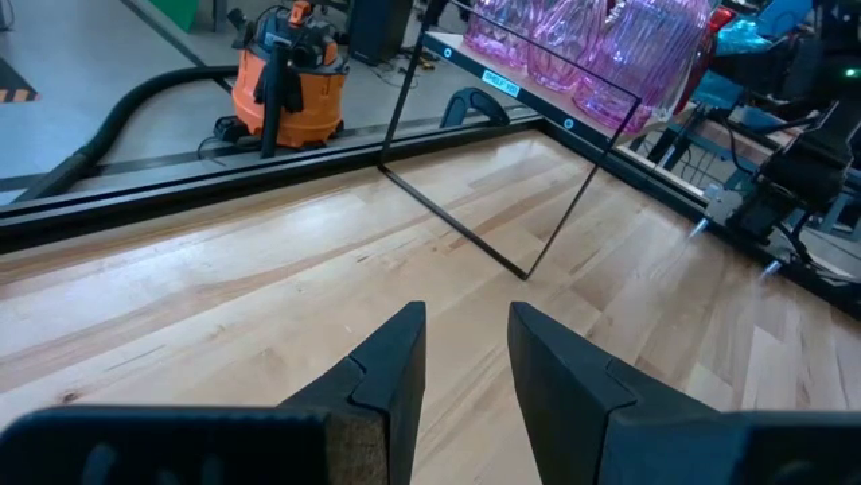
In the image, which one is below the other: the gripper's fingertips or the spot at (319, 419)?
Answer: The spot at (319, 419) appears below the gripper's fingertips in the image.
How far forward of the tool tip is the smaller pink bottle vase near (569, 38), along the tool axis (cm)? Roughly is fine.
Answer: 30cm along the approach axis.
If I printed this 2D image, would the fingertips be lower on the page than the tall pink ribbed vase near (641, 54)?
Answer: Yes.
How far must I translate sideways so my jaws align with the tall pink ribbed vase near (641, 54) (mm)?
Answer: Roughly 146mm right for the tall pink ribbed vase near (641, 54).
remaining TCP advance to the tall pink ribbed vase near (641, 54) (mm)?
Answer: That'd be 262mm.
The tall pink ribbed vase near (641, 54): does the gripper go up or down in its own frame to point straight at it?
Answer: In the end effector's frame, pointing straight at the tall pink ribbed vase near (641, 54) requires the gripper to move up.
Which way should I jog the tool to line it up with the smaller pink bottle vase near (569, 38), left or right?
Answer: It's right for the smaller pink bottle vase near (569, 38).
